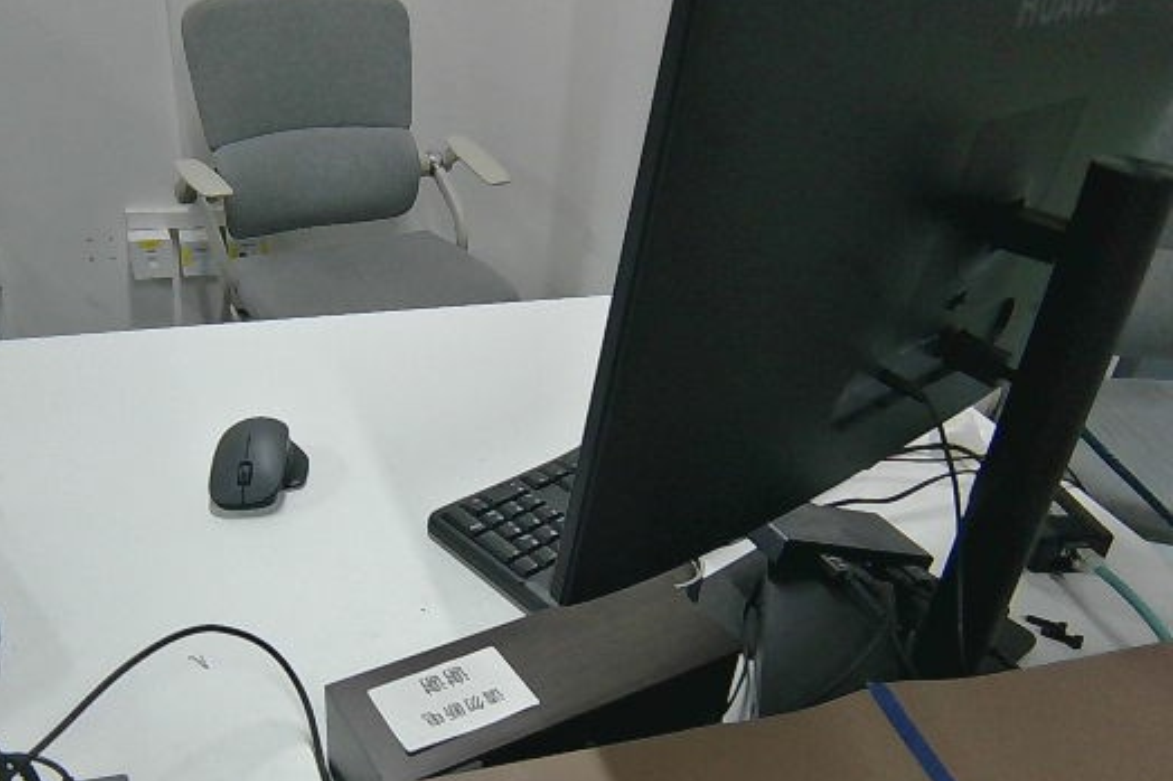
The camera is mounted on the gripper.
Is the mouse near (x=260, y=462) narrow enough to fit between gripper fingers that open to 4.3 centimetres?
No
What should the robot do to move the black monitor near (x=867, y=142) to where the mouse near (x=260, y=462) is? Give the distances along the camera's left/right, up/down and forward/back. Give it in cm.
Left 32.6 centimetres, then down 11.9 centimetres, then forward 36.3 centimetres
